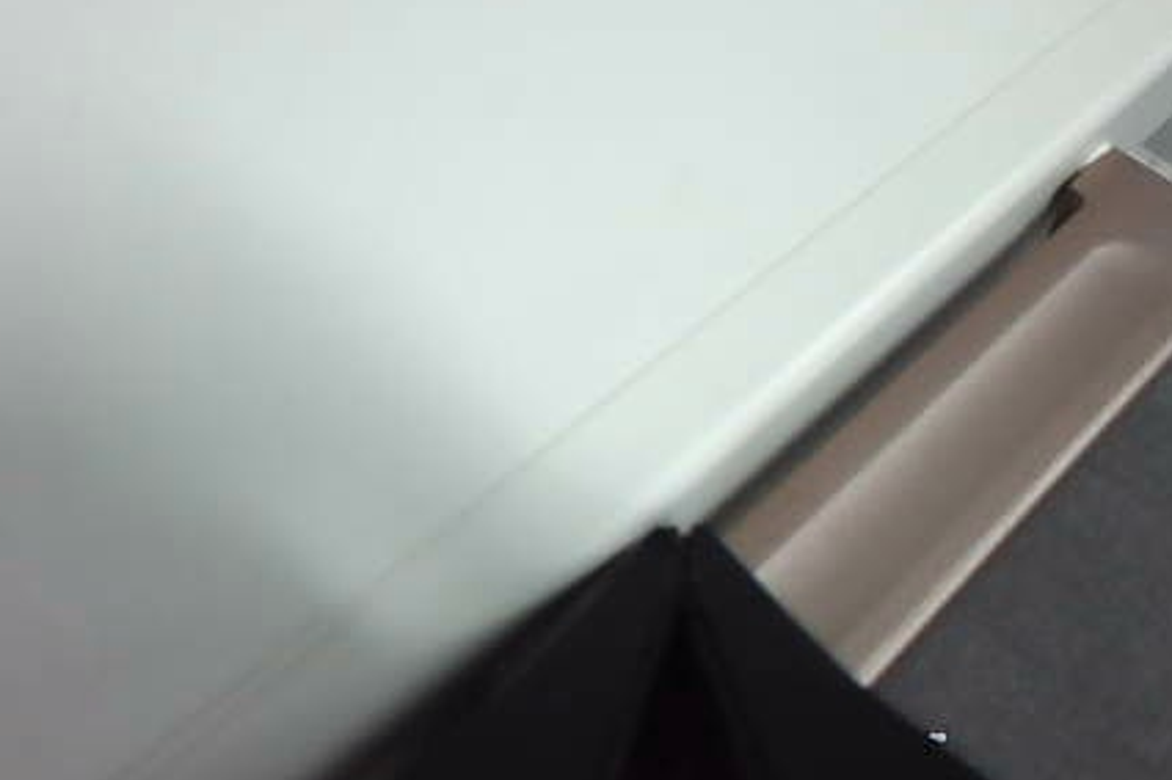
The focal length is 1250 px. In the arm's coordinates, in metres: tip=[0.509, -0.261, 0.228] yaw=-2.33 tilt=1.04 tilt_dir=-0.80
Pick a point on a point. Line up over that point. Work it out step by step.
Point: pixel (682, 541)
Where the gripper would land: (690, 619)
Offset right in the image ≈ -0.001 m
Offset up in the image ≈ 0.008 m
Image right, in the arm's axes = (cos(yaw), sin(yaw)) = (cos(-2.33), sin(-2.33)) = (-0.688, -0.725)
Image up, in the arm's axes = (-sin(yaw), cos(yaw)) = (0.725, -0.688)
Move = offset right * image right + offset up * image up = -0.001 * (-0.688, -0.725) + 0.008 * (0.725, -0.688) = (0.006, -0.005) m
New position = tip + move = (0.509, -0.261) + (0.006, -0.005) = (0.515, -0.266) m
Distance to move = sqrt(0.006^2 + (-0.005)^2) = 0.008 m
Lined up already (within 0.02 m)? 0.008 < 0.02, so yes
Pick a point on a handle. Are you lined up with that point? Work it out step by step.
Handle: pixel (988, 425)
Where the gripper would land: (690, 619)
Offset right in the image ≈ 0.038 m
Offset up in the image ≈ 0.032 m
Image right, in the arm's axes = (cos(yaw), sin(yaw)) = (cos(-2.33), sin(-2.33)) = (-0.688, -0.725)
Image up, in the arm's axes = (-sin(yaw), cos(yaw)) = (0.725, -0.688)
Move = offset right * image right + offset up * image up = 0.038 * (-0.688, -0.725) + 0.032 * (0.725, -0.688) = (-0.003, -0.050) m
New position = tip + move = (0.509, -0.261) + (-0.003, -0.050) = (0.506, -0.311) m
Distance to move = sqrt((-0.003)^2 + (-0.050)^2) = 0.050 m
Lined up (within 0.02 m)? 0.050 >= 0.02, so no
